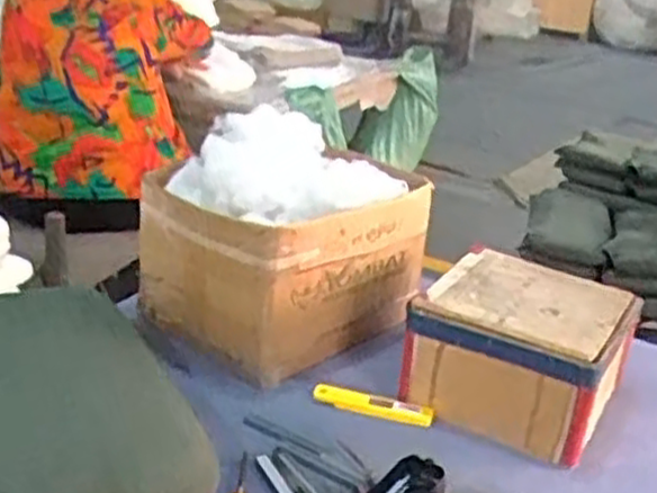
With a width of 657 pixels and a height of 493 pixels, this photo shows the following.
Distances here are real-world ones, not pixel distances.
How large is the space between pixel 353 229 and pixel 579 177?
167.3cm

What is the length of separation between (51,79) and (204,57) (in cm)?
42.6

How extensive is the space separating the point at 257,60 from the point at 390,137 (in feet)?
2.05

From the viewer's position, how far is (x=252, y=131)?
1.05 m

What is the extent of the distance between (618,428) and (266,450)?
1.387 feet

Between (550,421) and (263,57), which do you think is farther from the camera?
(263,57)

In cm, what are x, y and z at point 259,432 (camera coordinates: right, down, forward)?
(-7.3, 19.5, 92.2)

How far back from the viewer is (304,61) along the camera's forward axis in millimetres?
2597

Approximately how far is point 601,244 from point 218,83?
1086 millimetres

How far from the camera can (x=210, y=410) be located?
977mm

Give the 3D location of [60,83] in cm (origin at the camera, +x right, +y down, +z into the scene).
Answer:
(-60.8, -36.8, 200.3)

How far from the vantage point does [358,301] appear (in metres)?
1.06

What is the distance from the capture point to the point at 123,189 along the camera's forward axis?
2.15 meters

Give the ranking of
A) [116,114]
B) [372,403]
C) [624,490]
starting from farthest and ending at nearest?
[116,114]
[372,403]
[624,490]

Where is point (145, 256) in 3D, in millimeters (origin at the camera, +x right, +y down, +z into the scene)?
(-225, 12, 1088)

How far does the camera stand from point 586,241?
2.27 metres

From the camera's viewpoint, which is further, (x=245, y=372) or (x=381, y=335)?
(x=381, y=335)

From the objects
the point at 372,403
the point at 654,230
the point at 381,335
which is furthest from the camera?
the point at 654,230

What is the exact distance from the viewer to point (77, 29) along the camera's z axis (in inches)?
75.89

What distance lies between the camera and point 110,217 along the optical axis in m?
2.17

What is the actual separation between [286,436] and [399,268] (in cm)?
30.2

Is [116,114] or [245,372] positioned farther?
[116,114]

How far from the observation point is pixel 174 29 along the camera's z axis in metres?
1.99
